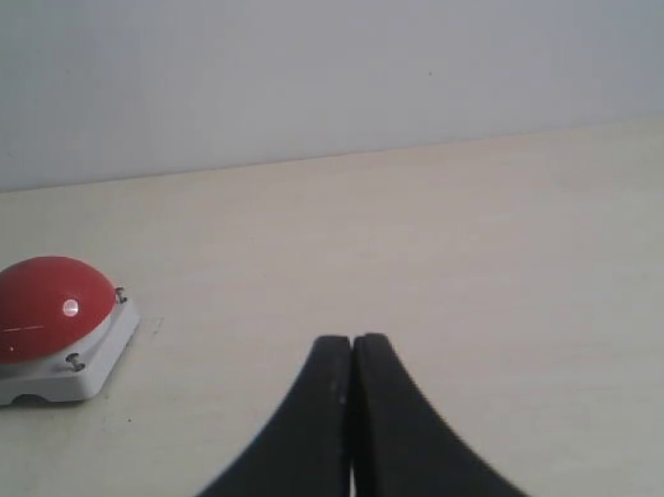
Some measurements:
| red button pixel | x=36, y=305 |
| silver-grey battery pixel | Silver-grey battery not found. |
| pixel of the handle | No handle in this image. |
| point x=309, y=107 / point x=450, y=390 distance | 36 centimeters. |
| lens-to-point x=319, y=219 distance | 56 centimeters. |
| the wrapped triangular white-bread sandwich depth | No wrapped triangular white-bread sandwich in view. |
